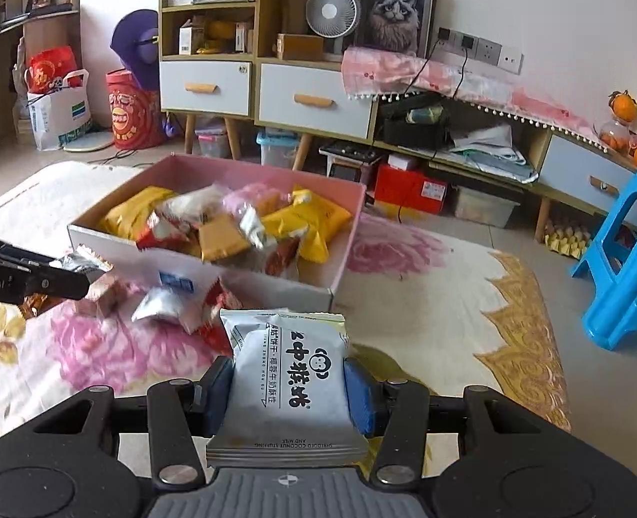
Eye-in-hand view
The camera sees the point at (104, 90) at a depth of 59 inches.
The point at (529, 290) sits 15 inches from the camera.
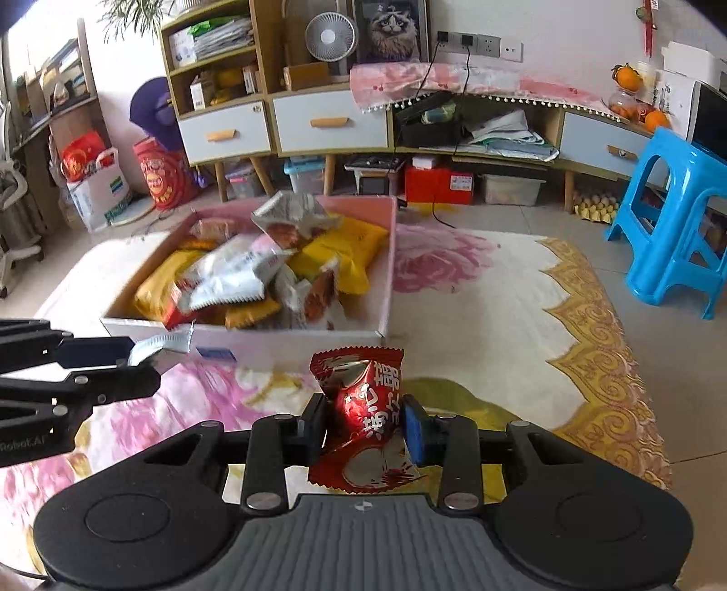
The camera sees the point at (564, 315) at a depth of 11 inches.
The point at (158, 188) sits 48 inches from the camera.
